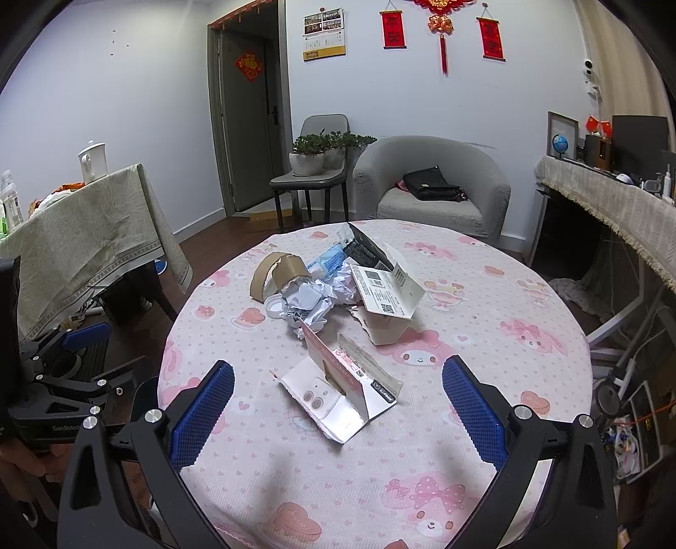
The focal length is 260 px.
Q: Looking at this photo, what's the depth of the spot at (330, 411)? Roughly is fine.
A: 0.17 meters or so.
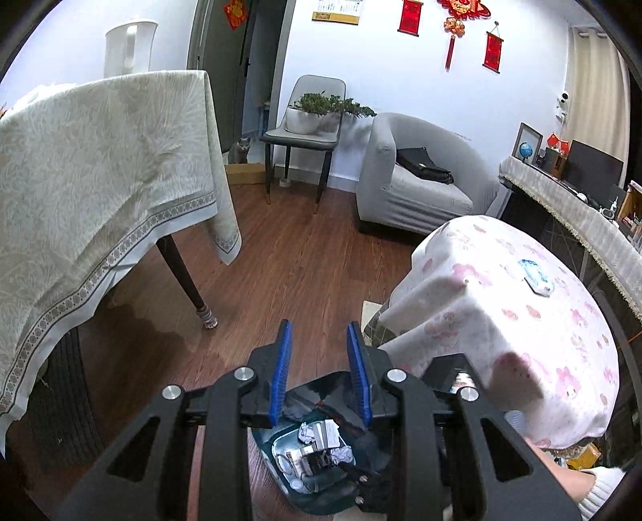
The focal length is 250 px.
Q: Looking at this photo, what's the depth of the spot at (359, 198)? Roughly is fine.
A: 1.27 meters or so.
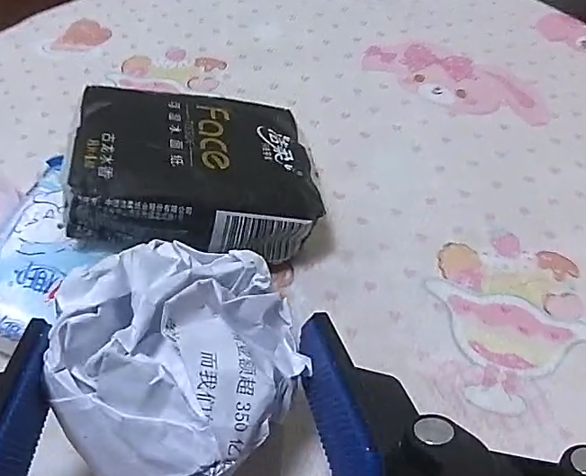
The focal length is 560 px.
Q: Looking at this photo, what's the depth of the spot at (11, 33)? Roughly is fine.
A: 0.26 meters or so.
